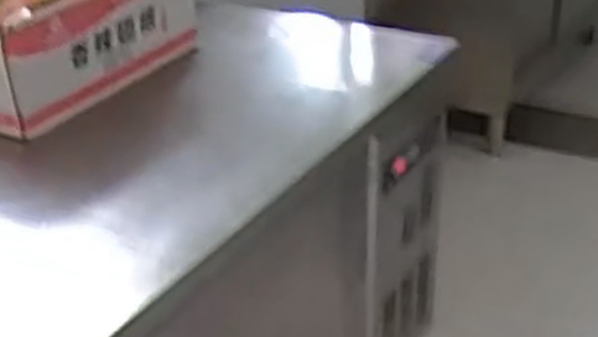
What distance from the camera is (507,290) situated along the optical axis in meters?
2.030

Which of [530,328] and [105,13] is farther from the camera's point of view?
[530,328]

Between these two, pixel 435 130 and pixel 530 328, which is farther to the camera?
pixel 530 328

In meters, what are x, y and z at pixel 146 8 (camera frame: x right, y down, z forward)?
(-0.251, -0.264, 1.576)

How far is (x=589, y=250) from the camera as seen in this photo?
86.89 inches

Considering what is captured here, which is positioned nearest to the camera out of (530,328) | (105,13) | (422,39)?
(105,13)

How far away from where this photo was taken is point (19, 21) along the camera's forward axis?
136.4cm

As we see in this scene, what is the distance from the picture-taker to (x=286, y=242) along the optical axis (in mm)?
1344

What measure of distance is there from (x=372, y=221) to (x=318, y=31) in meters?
1.112

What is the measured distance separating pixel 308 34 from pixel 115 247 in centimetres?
152.8

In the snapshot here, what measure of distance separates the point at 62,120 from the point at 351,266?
0.521 meters

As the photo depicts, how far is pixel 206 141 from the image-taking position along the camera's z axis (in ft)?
4.779

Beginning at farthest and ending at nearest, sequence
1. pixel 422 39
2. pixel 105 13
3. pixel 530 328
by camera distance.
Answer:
pixel 530 328, pixel 422 39, pixel 105 13

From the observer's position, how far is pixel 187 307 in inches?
44.73

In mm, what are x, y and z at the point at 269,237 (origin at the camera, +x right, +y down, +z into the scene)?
(-40, 93, 1286)

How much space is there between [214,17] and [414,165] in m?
0.472

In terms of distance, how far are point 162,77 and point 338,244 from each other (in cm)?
46.3

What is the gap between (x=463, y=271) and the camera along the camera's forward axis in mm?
2060

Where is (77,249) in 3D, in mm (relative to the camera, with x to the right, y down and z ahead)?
(-276, 101, 1169)

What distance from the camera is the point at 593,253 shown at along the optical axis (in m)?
2.197

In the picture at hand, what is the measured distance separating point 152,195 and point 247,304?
203 mm

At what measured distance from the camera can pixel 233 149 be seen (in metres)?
1.424
